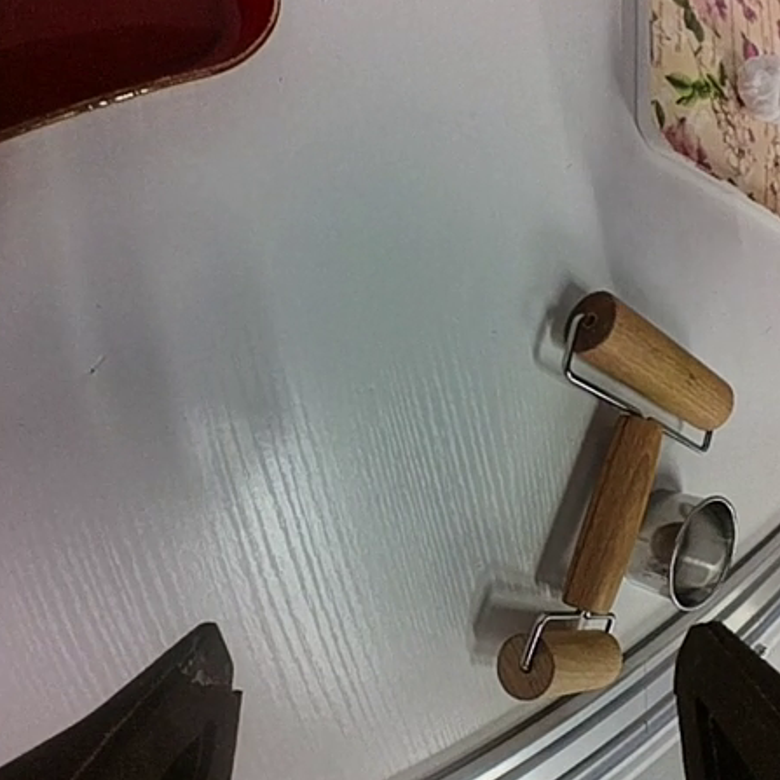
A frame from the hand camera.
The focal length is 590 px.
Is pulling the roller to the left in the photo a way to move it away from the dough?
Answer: Yes
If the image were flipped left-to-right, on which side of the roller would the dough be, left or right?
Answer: Left
